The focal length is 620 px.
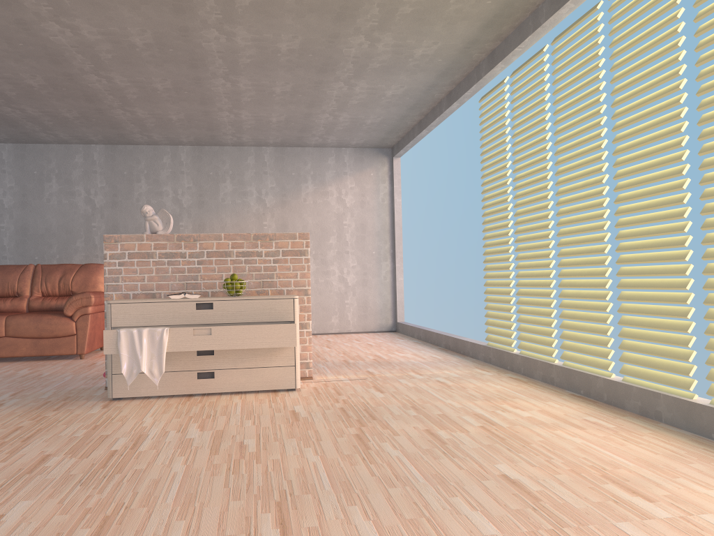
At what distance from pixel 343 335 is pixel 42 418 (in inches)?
192

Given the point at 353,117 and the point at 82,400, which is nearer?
the point at 82,400

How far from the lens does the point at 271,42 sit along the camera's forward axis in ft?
15.0

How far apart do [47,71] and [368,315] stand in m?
4.72

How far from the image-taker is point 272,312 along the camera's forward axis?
13.0 feet

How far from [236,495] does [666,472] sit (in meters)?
1.50

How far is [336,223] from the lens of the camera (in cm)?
819

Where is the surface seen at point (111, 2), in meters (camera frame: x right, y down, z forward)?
(-1.53, -1.65, 3.86)

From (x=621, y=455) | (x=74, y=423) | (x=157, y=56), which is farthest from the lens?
(x=157, y=56)

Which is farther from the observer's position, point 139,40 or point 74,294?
point 74,294

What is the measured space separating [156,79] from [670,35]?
4.05 metres

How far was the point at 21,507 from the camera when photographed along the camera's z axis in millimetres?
1991

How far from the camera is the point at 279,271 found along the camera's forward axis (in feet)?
14.5

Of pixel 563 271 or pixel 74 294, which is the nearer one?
pixel 563 271

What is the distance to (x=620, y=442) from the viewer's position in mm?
2593

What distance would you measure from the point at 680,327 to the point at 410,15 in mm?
2625

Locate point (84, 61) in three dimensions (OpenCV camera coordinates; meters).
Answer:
(-2.15, -1.62, 4.86)

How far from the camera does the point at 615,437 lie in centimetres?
266

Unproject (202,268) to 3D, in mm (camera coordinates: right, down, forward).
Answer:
(-1082, 2, 4332)

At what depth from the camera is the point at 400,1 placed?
3930 millimetres

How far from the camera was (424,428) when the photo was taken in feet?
9.56

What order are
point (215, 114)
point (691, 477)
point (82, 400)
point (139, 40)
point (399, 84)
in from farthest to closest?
point (215, 114) → point (399, 84) → point (139, 40) → point (82, 400) → point (691, 477)

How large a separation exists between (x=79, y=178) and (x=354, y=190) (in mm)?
3461
